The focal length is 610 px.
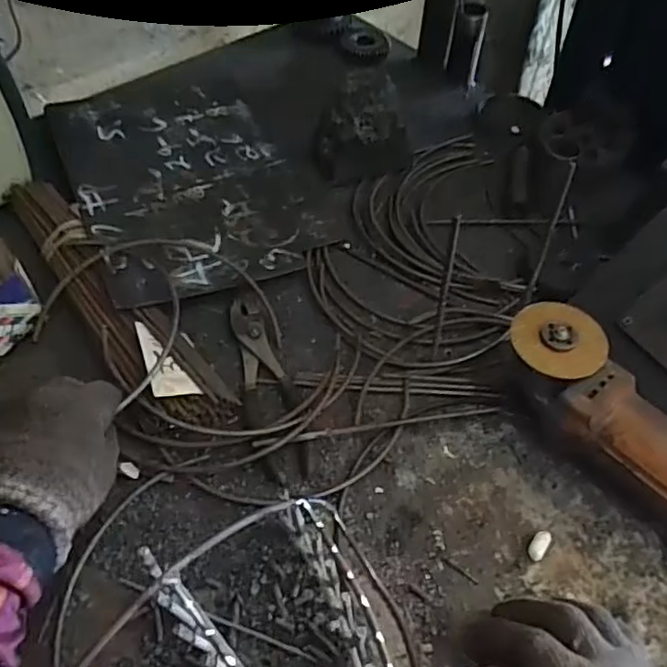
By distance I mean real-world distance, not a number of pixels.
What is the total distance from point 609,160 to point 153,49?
2.184 ft

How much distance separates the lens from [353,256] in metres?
0.663

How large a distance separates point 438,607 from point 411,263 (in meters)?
0.350

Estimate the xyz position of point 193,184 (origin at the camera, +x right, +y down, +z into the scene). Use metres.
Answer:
(-0.162, -0.173, 0.708)

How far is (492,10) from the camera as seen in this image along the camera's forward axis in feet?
4.610

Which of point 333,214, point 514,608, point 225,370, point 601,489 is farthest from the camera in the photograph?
point 333,214

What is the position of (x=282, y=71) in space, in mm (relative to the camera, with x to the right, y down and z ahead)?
(-73, -375, 873)

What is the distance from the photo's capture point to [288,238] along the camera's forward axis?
660 millimetres

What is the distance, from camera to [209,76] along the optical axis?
0.868 metres

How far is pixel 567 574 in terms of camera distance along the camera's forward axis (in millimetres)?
462

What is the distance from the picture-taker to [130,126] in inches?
30.55

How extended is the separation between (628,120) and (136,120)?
606mm

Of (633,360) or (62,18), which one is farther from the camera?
(62,18)

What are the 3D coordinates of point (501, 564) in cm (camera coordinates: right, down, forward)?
(12.8, 17.7, 46.6)

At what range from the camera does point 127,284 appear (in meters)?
0.586

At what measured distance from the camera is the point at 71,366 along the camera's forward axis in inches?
22.02

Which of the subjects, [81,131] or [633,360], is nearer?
[633,360]

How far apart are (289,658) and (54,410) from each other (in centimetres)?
23.3

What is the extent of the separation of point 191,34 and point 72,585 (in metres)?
0.812

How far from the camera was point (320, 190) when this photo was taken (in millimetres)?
724

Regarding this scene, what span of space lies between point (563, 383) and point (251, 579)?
11.15 inches

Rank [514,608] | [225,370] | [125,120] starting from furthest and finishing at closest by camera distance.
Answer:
[125,120]
[225,370]
[514,608]
